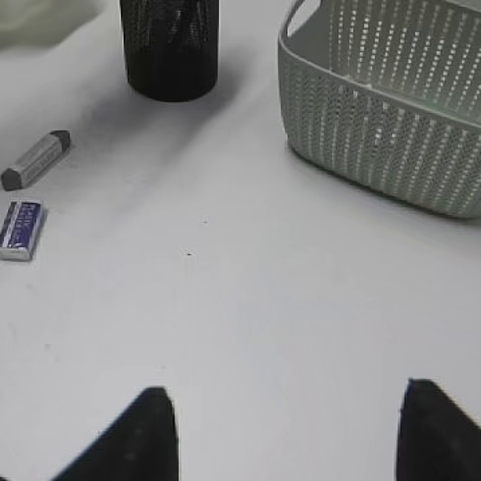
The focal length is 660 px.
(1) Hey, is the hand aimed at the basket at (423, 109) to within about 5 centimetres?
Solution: Nope
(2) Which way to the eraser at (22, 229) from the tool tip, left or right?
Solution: Left!
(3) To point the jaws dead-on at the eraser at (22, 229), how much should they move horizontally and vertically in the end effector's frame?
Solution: Go 17.1 centimetres left and 6.5 centimetres down.
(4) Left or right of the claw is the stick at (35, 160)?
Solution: I'd say left.
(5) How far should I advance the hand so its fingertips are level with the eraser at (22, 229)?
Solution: About 31.9 centimetres.
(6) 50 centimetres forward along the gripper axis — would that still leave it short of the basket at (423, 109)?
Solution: Nope
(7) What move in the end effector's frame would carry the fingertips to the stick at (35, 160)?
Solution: It's 17.5 centimetres left, 3.3 centimetres down and 37.6 centimetres forward in the gripper's frame.
